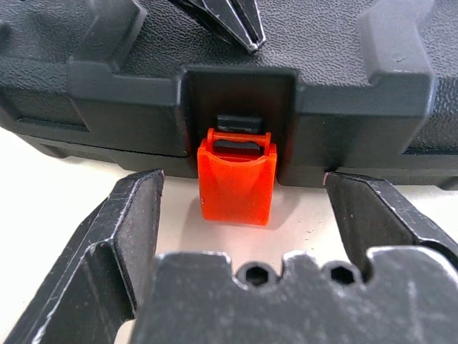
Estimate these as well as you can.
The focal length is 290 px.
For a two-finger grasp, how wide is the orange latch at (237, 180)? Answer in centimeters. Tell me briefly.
In reality, the orange latch at (237, 180) is 2.8 cm wide.
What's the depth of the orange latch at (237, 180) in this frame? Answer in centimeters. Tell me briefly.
The camera is separated from the orange latch at (237, 180) by 10.5 cm.
